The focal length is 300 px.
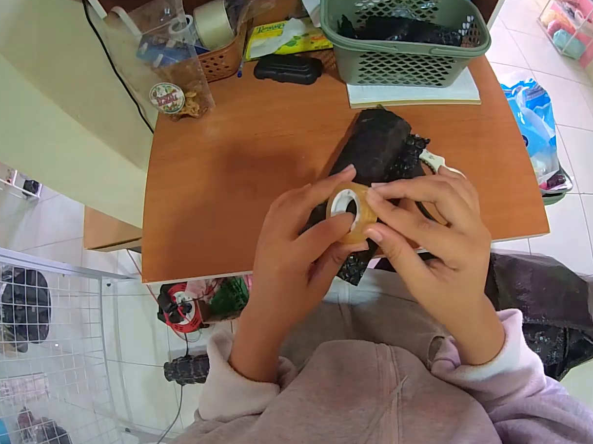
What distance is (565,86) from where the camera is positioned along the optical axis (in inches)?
44.30

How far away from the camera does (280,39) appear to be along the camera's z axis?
0.449 meters

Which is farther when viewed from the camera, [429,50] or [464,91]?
[464,91]

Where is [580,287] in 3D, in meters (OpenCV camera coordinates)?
(0.983, 0.207, 0.678)

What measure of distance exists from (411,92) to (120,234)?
0.791 m

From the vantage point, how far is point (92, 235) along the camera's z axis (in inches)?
29.86

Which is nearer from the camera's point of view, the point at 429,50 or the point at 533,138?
the point at 429,50

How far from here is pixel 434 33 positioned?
14.14 inches

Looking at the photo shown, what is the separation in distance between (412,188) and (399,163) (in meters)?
0.179

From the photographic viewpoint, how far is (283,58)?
0.432m

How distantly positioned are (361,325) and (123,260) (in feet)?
3.764

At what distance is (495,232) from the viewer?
324 mm

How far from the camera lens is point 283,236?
9.38 inches

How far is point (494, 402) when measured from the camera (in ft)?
0.762

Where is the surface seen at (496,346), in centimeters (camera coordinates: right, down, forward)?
(18.7, 11.8, 22.1)

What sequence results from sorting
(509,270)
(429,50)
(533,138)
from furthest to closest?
(509,270) → (533,138) → (429,50)

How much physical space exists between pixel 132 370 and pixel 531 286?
1600 millimetres

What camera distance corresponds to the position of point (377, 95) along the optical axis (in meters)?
0.412

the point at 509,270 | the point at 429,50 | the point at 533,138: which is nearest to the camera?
the point at 429,50

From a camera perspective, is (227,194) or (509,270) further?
(509,270)

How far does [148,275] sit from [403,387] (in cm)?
36.6

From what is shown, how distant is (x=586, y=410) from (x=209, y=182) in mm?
535

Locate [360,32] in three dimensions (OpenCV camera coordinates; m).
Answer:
(0.085, -0.305, 0.402)
